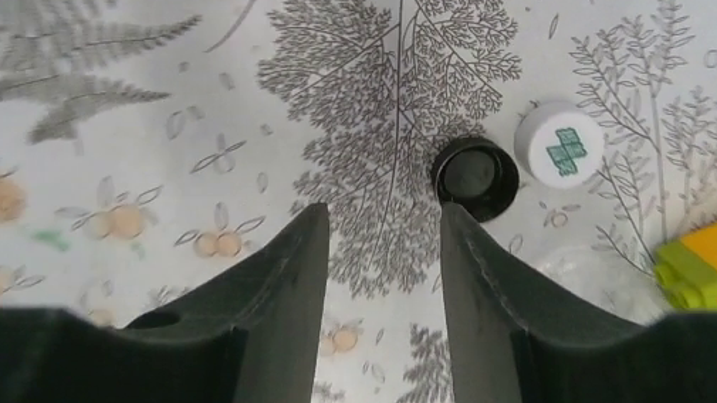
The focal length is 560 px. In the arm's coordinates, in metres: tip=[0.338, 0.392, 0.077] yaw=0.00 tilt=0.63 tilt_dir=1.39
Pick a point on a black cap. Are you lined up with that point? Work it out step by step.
Black cap: pixel (472, 173)
Spot straight below the gripper: (366, 159)
Gap right in the picture ≈ 0.039 m
Gap up in the picture ≈ -0.006 m
Picture right, in the arm's axes = (cos(yaw), sin(yaw)) = (cos(0.00), sin(0.00)) = (1.000, 0.000)
Picture up, in the arm's axes = (-sin(yaw), cos(yaw)) = (0.000, 1.000)
Move = gap right × picture right + gap up × picture up = 0.039 × (1.000, 0.000) + (-0.006) × (0.000, 1.000) = (0.039, -0.006) m
Goal = tip + move = (0.338, 0.392) + (0.039, -0.006) = (0.377, 0.386) m
Distance to move = √(0.039² + (-0.006)²) = 0.039 m
Lined up (within 0.02 m)? 0.039 ≥ 0.02, so no
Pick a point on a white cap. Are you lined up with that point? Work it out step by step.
White cap: pixel (561, 144)
Spot straight below the gripper: (366, 159)
Gap right in the picture ≈ 0.070 m
Gap up in the picture ≈ 0.005 m
Picture right, in the arm's axes = (cos(yaw), sin(yaw)) = (cos(0.00), sin(0.00)) = (1.000, 0.000)
Picture up, in the arm's axes = (-sin(yaw), cos(yaw)) = (0.000, 1.000)
Move = gap right × picture right + gap up × picture up = 0.070 × (1.000, 0.000) + 0.005 × (0.000, 1.000) = (0.070, 0.005) m
Goal = tip + move = (0.338, 0.392) + (0.070, 0.005) = (0.408, 0.397) m
Distance to move = √(0.070² + 0.005²) = 0.070 m
Lined up (within 0.02 m)? 0.070 ≥ 0.02, so no
